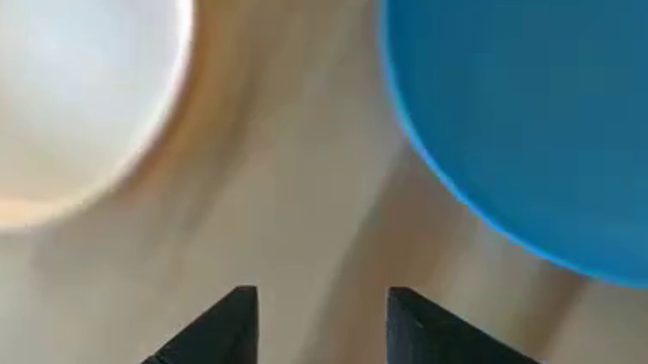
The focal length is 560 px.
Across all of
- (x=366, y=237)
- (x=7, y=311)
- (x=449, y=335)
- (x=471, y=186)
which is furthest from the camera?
(x=7, y=311)

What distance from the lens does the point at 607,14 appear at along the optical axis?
8.87 inches

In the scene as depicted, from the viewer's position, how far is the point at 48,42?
0.884 feet

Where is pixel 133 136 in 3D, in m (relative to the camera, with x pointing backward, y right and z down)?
(-0.257, -0.090, -0.021)

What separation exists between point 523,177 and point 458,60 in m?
0.05

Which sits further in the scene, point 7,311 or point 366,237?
point 7,311

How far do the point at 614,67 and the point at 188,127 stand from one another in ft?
0.58

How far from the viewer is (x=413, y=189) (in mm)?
234

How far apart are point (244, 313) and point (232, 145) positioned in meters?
0.17

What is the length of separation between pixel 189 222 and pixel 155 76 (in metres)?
0.07

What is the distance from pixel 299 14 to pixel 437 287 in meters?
0.13

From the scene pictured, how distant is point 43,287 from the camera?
256 mm

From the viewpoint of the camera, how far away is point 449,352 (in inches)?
3.06

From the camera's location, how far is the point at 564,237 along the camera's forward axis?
0.20 m

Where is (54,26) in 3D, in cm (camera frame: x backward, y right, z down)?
(-27.0, -13.4, -7.7)

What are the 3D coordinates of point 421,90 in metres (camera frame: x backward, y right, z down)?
(-0.217, 0.036, -0.034)

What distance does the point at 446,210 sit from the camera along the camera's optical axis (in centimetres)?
23.1

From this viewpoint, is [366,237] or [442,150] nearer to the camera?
[442,150]

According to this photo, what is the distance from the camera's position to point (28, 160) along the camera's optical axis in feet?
0.87

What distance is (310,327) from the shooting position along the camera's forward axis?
0.770 ft

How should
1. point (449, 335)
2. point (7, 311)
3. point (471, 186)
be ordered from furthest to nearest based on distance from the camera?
point (7, 311) → point (471, 186) → point (449, 335)

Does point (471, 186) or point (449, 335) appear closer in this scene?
point (449, 335)

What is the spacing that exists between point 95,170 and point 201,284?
76 millimetres
